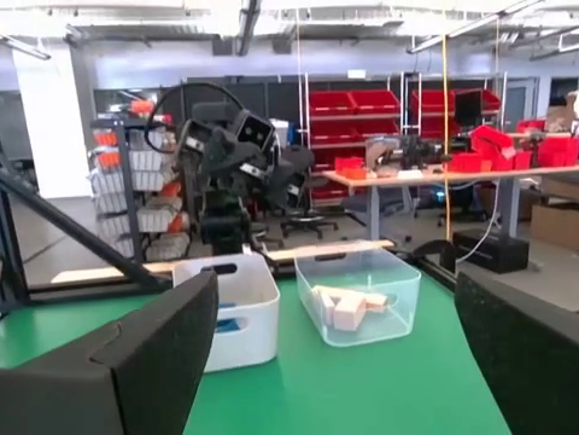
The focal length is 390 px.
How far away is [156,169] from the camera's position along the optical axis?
256.5 centimetres

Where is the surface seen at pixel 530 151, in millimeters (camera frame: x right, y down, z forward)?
(1661, -454, 2622)

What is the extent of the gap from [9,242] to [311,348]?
51.1 centimetres

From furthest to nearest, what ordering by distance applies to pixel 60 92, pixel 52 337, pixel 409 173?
pixel 60 92
pixel 409 173
pixel 52 337

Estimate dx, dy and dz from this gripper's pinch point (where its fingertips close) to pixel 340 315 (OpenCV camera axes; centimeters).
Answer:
(5.1, 10.3, 37.2)

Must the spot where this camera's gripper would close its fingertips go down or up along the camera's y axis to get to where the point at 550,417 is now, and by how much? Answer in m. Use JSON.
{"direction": "down", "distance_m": 0.018}

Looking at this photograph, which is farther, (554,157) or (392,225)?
(392,225)

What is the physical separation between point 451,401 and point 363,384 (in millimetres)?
89

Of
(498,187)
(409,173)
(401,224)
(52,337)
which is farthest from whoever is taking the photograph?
(401,224)

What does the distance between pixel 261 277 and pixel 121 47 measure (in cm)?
505.6

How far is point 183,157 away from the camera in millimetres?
485

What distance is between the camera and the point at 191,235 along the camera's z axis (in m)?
3.849

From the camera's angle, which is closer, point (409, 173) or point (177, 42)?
point (409, 173)

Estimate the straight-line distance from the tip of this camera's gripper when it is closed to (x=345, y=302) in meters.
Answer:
0.384

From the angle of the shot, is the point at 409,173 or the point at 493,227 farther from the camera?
the point at 493,227

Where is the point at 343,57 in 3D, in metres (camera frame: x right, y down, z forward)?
(0.678, -2.010, 4.867)

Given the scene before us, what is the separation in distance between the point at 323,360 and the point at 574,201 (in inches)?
141.34

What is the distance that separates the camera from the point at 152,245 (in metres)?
2.855

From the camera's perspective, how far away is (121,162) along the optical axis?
2.457 metres

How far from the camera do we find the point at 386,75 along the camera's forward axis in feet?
15.087

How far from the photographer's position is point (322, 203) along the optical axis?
418.9 centimetres

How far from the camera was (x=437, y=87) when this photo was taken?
482.5cm

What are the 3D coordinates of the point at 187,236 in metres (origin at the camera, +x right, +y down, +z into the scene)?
(-0.848, 0.156, 3.259)

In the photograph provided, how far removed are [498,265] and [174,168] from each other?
249.1 centimetres

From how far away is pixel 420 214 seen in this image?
169.36 inches

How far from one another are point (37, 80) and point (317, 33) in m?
3.413

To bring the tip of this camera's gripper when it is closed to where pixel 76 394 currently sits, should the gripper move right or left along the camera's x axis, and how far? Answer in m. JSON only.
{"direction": "left", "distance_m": 0.040}
